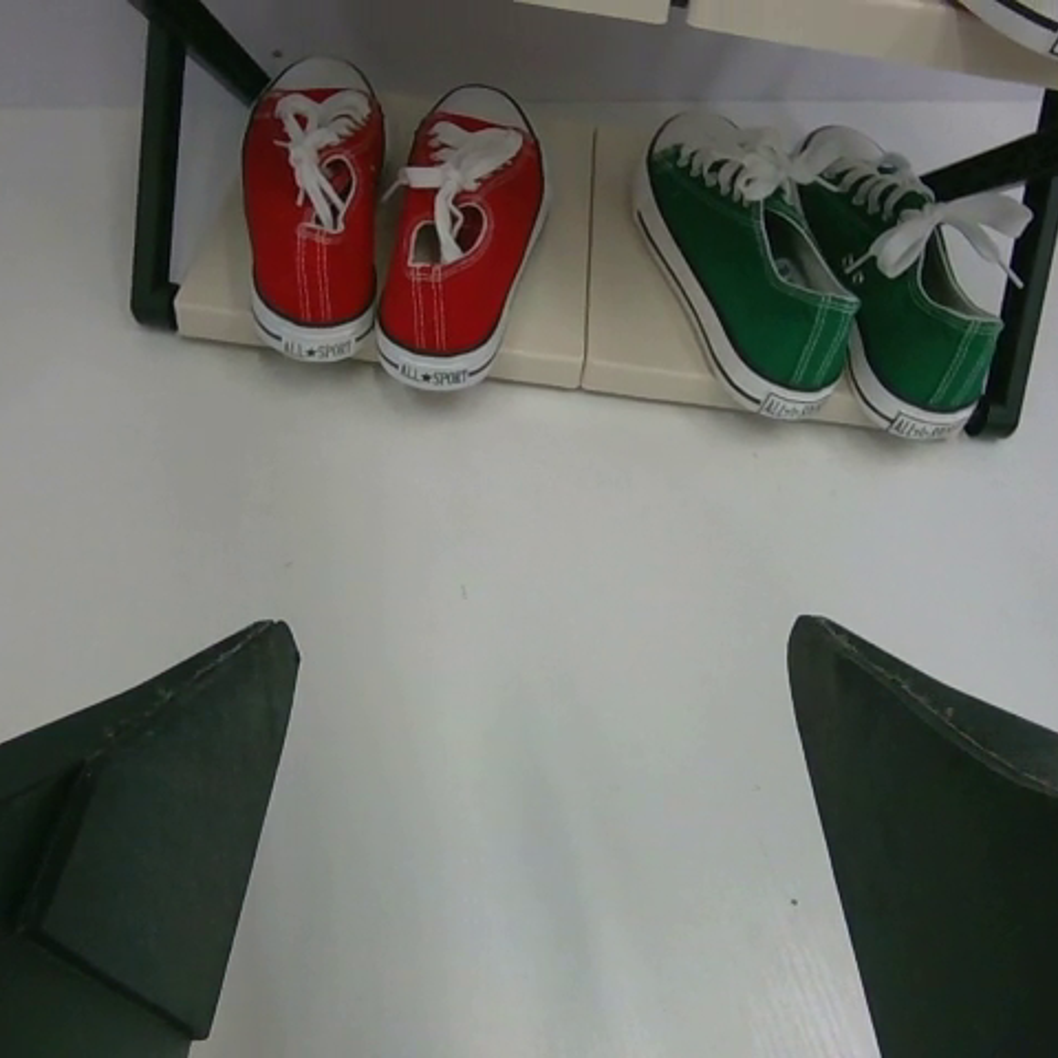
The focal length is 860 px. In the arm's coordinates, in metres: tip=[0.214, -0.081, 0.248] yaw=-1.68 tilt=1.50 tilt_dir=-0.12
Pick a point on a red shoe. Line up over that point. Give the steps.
Red shoe: at (314, 142)
Spot straight below the gripper: (468, 929)
Error right in the picture ≈ -0.108 m
Error up in the picture ≈ 0.368 m
Picture right, in the arm's axes = (cos(yaw), sin(yaw)) = (cos(-1.68), sin(-1.68)) = (-0.109, -0.994)
Picture up, in the arm's axes = (-sin(yaw), cos(yaw)) = (0.994, -0.109)
Move = error right × picture right + error up × picture up = -0.108 × (-0.109, -0.994) + 0.368 × (0.994, -0.109) = (0.378, 0.067) m
New position = tip + move = (0.214, -0.081) + (0.378, 0.067) = (0.592, -0.014) m
Length of the move = √(0.378² + 0.067²) = 0.384 m
Lined up already (within 0.02 m)? 0.384 ≥ 0.02, so no
